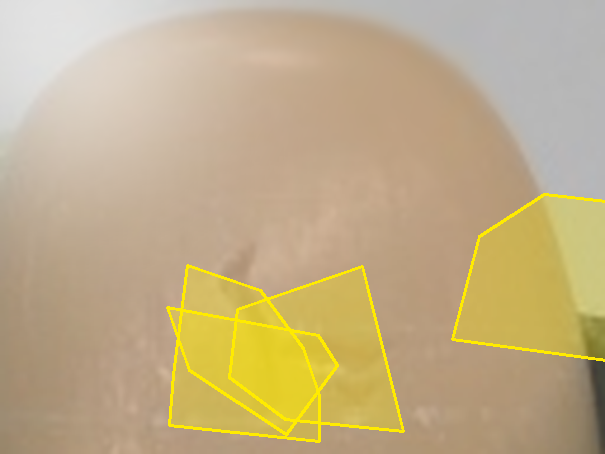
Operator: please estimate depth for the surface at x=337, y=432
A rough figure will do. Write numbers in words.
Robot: Seven centimetres.
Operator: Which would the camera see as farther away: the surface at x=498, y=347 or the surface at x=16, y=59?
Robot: The surface at x=16, y=59.
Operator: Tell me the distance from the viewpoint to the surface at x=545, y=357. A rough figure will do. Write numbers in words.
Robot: Eight centimetres.
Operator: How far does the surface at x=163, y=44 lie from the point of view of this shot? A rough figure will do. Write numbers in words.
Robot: Nine centimetres.
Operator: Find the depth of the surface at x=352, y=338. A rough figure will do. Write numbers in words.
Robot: Eight centimetres.
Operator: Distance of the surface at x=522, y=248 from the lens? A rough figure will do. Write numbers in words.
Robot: Nine centimetres.
